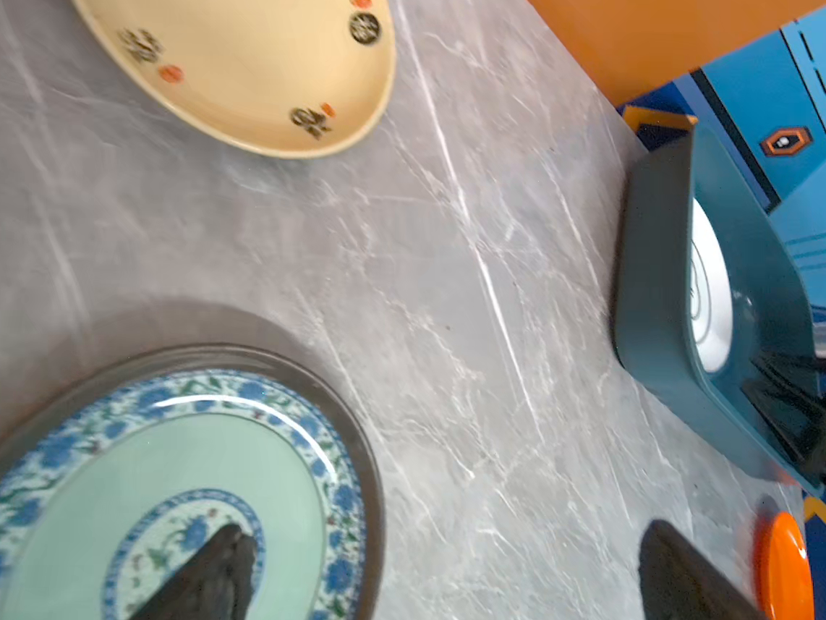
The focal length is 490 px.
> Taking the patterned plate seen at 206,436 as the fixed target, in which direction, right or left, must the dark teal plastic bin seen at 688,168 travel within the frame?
Left
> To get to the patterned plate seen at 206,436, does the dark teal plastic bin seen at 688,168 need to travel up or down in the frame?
Down
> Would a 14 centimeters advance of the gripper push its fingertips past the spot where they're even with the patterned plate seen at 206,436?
Yes
